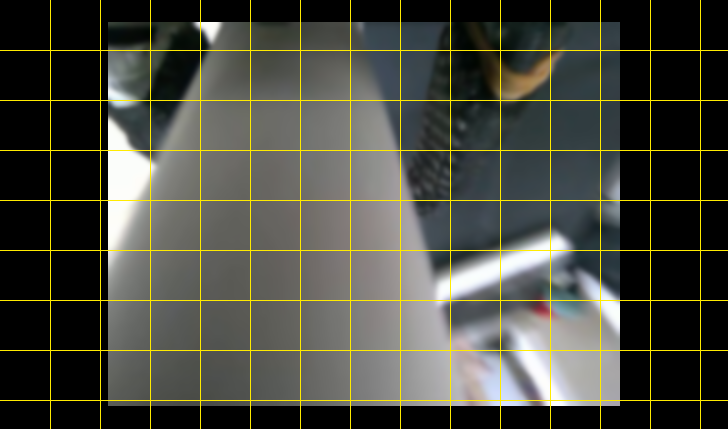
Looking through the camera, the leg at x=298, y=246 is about 0.047 m away.
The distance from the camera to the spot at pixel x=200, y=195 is 0.049 m.
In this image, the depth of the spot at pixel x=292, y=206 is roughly 0.049 m.
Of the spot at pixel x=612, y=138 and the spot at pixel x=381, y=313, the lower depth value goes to the spot at pixel x=381, y=313.
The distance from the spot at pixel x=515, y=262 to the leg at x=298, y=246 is 0.423 m.
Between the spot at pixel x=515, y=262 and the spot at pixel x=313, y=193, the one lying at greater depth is the spot at pixel x=515, y=262.
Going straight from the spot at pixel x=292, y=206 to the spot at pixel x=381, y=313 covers 0.021 m.
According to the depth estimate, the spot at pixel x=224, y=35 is 0.063 m from the camera.
